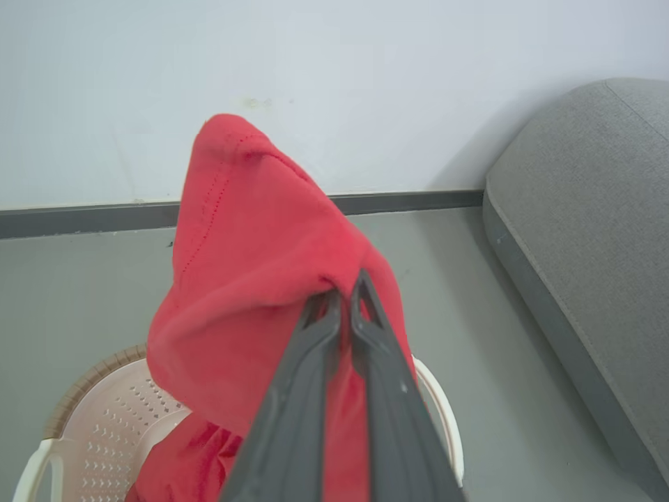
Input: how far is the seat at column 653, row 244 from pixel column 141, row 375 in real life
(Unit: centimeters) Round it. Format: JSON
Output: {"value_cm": 53}
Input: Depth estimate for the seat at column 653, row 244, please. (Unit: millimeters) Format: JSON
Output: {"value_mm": 345}
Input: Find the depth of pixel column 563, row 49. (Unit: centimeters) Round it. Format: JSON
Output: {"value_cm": 43}
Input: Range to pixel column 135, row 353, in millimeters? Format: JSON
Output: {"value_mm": 259}
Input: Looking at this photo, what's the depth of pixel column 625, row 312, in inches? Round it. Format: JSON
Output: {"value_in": 15}
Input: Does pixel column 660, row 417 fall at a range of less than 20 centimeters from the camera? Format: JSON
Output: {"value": false}
